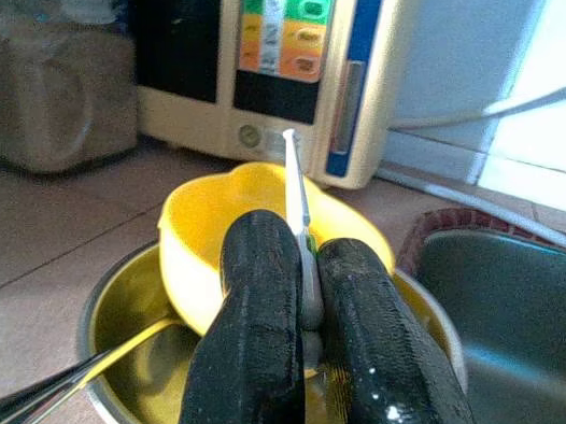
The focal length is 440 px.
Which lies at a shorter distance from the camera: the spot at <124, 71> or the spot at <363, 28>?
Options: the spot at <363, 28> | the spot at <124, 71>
the spot at <363, 28>

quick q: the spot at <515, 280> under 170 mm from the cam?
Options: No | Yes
No

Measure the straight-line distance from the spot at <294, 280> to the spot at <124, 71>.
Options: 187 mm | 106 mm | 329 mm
329 mm

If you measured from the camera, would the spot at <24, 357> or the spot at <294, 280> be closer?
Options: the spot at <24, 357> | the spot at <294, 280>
the spot at <294, 280>

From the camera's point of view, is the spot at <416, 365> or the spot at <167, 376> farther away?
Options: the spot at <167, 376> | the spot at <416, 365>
the spot at <167, 376>

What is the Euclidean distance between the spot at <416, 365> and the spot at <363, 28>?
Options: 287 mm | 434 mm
287 mm

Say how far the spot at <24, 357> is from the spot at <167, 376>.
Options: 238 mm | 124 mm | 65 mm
65 mm

